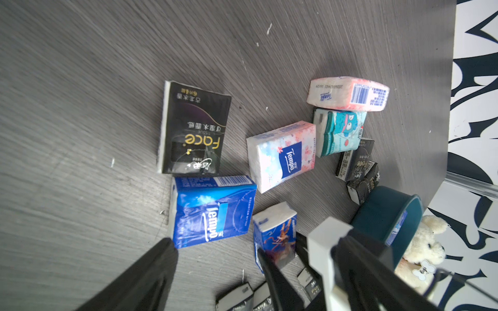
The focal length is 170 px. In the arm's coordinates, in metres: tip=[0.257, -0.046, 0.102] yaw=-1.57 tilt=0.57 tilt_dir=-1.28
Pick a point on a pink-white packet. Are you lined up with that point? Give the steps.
Pink-white packet: at (282, 156)
Spot straight below the gripper: (213, 192)
Error right in the image ≈ 0.071 m
Error up in the image ≈ 0.019 m
Image right, in the arm's axes = (cos(yaw), sin(yaw)) = (cos(-1.57), sin(-1.57)) = (0.001, -1.000)
Image up, in the arm's axes = (-sin(yaw), cos(yaw)) = (1.000, 0.001)
Move = error right · image right + error up · image up = 0.071 · (0.001, -1.000) + 0.019 · (1.000, 0.001) = (0.019, -0.071) m
Target = tip + move = (0.257, -0.046) + (0.019, -0.071) = (0.276, -0.117) m
Distance to move = √(0.019² + (-0.071)²) = 0.073 m
Lined up (within 0.02 m)? 0.073 ≥ 0.02, so no
